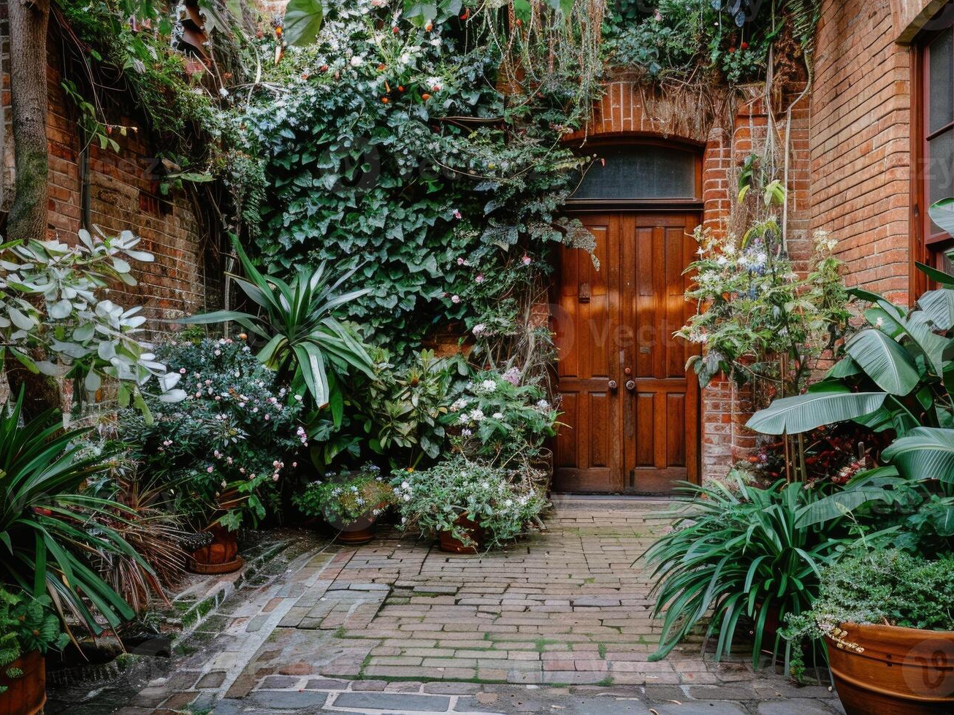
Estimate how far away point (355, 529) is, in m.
4.77
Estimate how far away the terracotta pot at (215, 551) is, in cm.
391.6
